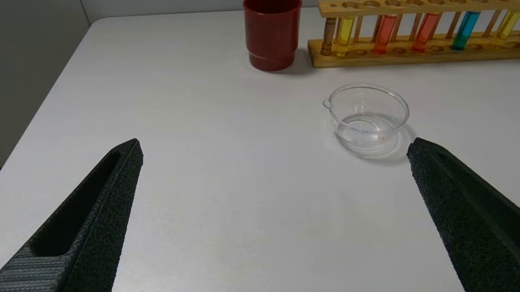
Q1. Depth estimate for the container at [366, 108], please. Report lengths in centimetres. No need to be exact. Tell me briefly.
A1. The container at [366, 108] sits 44 cm from the camera.

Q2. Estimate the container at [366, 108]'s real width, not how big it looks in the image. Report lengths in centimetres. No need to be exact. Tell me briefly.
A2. The physical width of the container at [366, 108] comes out to 9 cm.

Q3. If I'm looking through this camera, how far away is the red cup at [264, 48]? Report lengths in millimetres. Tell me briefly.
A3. The red cup at [264, 48] is at a depth of 487 mm.

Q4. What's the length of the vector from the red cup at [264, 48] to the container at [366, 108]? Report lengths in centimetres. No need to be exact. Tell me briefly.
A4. From the red cup at [264, 48] to the container at [366, 108] it is 16 cm.

